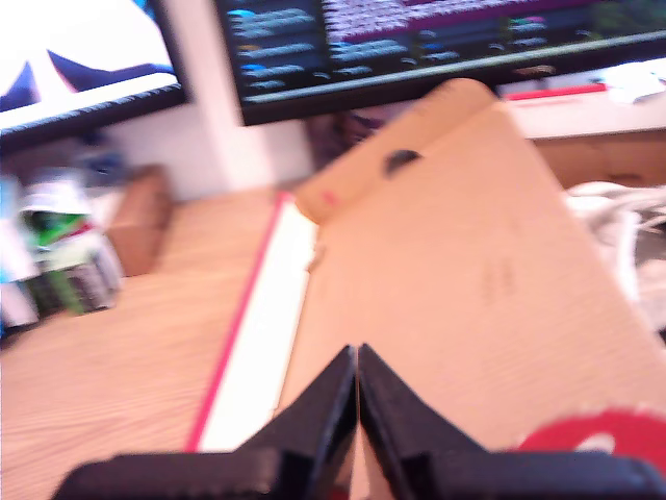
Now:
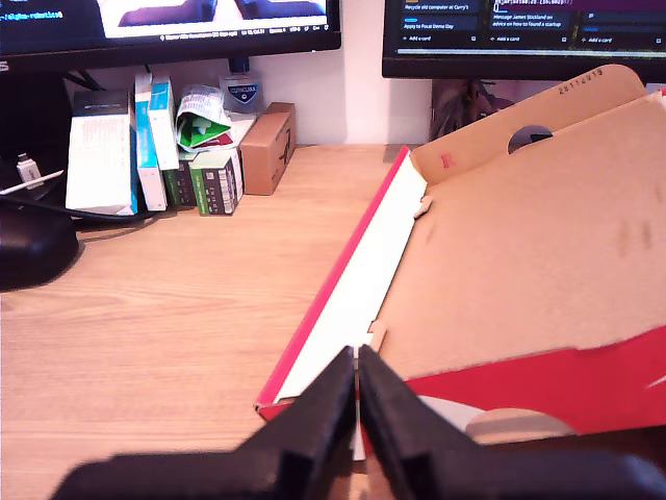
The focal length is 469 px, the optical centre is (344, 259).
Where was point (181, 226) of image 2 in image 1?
[54, 335]
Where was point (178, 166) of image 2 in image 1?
[31, 273]
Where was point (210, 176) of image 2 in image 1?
[72, 274]
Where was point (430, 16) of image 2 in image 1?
[273, 59]
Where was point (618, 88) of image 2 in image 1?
[468, 101]
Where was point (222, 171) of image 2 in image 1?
[85, 266]
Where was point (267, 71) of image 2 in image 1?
[125, 137]
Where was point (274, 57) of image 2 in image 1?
[129, 122]
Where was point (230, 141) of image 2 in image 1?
[93, 225]
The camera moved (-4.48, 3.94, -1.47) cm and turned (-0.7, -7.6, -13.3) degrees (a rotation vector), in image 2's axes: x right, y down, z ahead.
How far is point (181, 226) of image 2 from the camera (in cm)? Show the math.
Same point in image 1: (54, 335)
Lens distortion: small
With the camera's turn undone = (54, 335) rotated by (0.7, 7.6, 13.3) degrees = (126, 267)
Shift in x = 126 − 181 = -55 px
Pixels from centre = 126 − 344 = -218 px
Depth = (focal length × move right − pixels from centre × move ahead) ÷ shift = (469 × (-4.48) − (-218) × (-1.47)) ÷ (-55) = (-2101.12 − 320.46) ÷ (-55) = -2421.58 ÷ (-55) = 44.0 cm
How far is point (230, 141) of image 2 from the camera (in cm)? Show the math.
Same point in image 1: (93, 225)
Lens distortion: small
With the camera's turn undone = (93, 225) rotated by (0.7, 7.6, 13.3) degrees = (181, 175)
Shift in x = 181 − 230 = -49 px
Pixels from centre = 181 − 344 = -163 px
Depth = (focal length × move right − pixels from centre × move ahead) ÷ shift = (469 × (-4.48) − (-163) × (-1.47)) ÷ (-49) = (-2101.12 − 239.61) ÷ (-49) = -2340.73 ÷ (-49) = 47.8 cm
